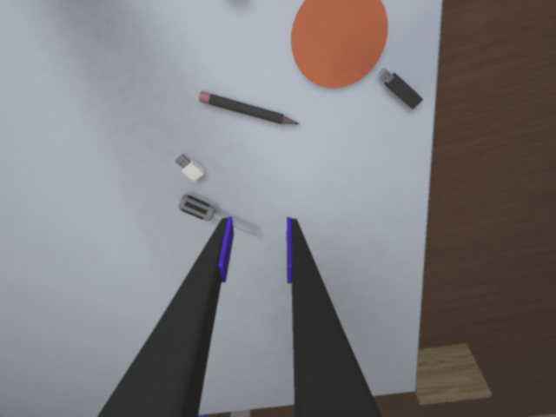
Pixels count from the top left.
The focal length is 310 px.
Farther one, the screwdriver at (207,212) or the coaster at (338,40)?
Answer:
The screwdriver
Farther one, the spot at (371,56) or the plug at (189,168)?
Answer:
The plug at (189,168)
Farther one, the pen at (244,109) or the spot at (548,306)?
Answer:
The spot at (548,306)
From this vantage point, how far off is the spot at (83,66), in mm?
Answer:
290 mm
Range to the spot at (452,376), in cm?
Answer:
221.5 cm
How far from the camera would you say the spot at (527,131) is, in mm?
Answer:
1242 mm
